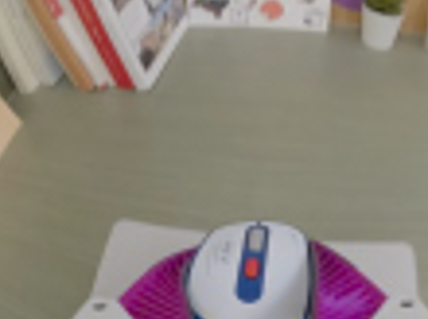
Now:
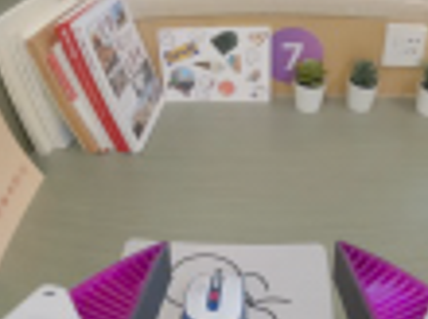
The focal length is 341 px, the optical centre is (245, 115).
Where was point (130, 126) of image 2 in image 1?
[135, 53]
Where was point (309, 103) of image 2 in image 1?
[380, 37]
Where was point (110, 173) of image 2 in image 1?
[105, 118]
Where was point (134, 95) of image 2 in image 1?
[144, 12]
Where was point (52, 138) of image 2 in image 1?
[37, 72]
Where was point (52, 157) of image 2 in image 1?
[34, 97]
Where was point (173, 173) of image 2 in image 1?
[192, 121]
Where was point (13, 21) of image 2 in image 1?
out of view
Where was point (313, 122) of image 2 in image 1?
[384, 63]
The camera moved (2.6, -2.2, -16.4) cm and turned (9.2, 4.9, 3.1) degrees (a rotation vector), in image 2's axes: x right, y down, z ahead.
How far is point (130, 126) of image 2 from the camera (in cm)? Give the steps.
Same point in image 1: (135, 53)
Lens distortion: too large to triangulate
Depth ≈ 53.8 cm
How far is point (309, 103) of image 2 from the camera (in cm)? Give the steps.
Same point in image 1: (380, 37)
Lens distortion: too large to triangulate
Depth ≈ 62.2 cm
